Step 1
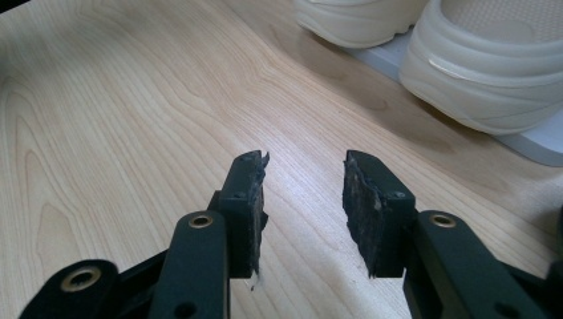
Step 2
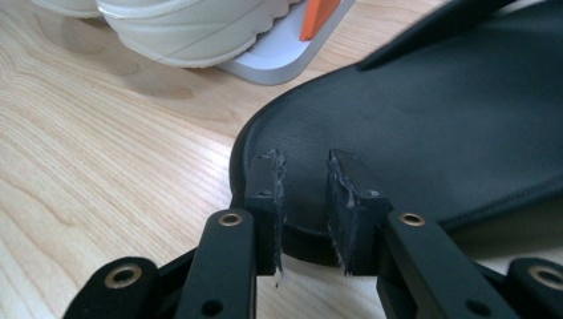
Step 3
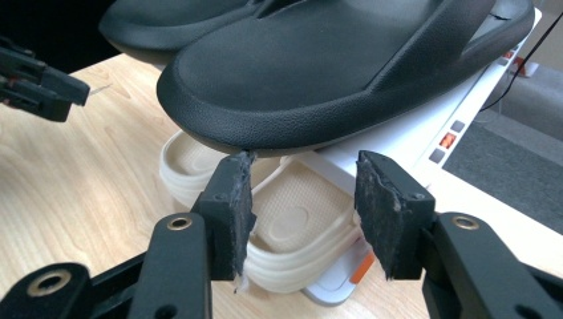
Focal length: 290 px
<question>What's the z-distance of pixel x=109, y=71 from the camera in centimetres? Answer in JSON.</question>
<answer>{"answer_cm": 46.8}</answer>
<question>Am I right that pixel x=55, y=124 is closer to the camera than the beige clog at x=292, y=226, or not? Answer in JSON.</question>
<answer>{"answer": false}</answer>
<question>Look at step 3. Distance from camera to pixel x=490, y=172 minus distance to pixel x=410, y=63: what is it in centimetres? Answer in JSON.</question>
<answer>{"answer_cm": 105.8}</answer>
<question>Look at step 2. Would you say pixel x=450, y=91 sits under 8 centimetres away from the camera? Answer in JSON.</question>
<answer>{"answer": false}</answer>
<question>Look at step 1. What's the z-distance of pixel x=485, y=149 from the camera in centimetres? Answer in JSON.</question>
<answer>{"answer_cm": 17.4}</answer>
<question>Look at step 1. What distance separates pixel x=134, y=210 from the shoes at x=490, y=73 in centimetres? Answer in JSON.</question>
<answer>{"answer_cm": 20.9}</answer>
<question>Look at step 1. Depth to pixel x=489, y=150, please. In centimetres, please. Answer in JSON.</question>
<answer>{"answer_cm": 17.3}</answer>
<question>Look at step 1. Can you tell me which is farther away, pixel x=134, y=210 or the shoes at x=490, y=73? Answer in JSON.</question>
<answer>{"answer": "pixel x=134, y=210"}</answer>
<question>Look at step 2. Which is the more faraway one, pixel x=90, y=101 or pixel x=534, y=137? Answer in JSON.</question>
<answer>{"answer": "pixel x=90, y=101"}</answer>
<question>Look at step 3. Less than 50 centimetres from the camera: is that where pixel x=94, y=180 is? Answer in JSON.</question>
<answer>{"answer": true}</answer>
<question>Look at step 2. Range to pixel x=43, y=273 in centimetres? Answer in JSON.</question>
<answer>{"answer_cm": 13.7}</answer>
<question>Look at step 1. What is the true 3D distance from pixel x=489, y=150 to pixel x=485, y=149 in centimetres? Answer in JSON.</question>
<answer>{"answer_cm": 0.2}</answer>
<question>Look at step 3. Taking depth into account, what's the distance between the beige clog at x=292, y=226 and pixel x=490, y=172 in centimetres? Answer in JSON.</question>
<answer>{"answer_cm": 127.9}</answer>
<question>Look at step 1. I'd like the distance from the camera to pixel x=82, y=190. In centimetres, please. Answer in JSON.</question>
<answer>{"answer_cm": 19.7}</answer>
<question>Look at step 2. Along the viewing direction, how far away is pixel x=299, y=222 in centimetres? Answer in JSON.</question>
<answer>{"answer_cm": 9.0}</answer>
